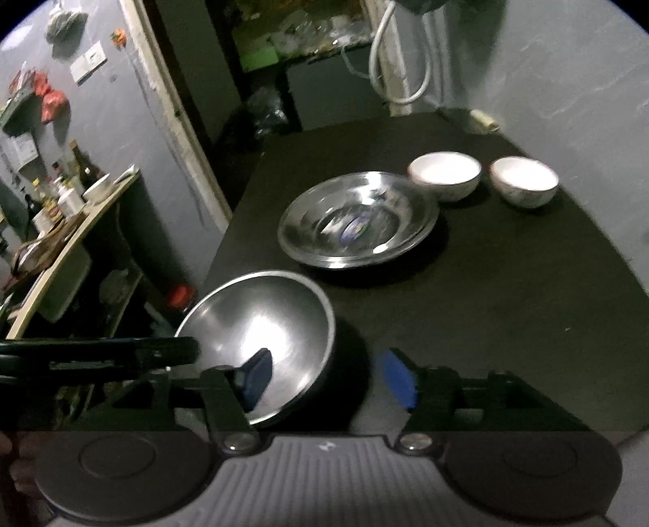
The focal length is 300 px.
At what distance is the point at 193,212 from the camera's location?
42.03 inches

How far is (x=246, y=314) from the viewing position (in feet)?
0.712

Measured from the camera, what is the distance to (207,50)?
1411 millimetres

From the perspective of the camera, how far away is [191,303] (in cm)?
123.5

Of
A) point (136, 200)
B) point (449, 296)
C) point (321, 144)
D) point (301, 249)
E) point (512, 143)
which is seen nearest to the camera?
point (449, 296)

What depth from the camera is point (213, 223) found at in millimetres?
1114

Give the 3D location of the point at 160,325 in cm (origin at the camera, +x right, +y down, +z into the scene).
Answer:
(-76.6, 20.5, 120.3)

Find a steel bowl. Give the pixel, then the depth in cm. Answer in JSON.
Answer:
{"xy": [264, 336], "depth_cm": 21.3}

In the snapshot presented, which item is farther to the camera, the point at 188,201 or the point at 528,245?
the point at 188,201

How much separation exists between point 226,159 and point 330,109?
91.2cm

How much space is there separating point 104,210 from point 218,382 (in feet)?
3.315

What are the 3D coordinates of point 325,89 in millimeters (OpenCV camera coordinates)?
(-17, -799, 1072)

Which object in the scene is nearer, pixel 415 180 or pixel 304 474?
pixel 304 474

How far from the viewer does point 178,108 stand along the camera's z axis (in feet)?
2.635

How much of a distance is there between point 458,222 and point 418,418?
0.933 ft

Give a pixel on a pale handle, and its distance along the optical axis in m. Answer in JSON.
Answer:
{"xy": [483, 118], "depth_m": 0.476}

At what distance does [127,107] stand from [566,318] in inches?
47.83

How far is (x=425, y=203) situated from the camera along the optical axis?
286 millimetres

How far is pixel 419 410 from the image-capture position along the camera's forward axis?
68 millimetres
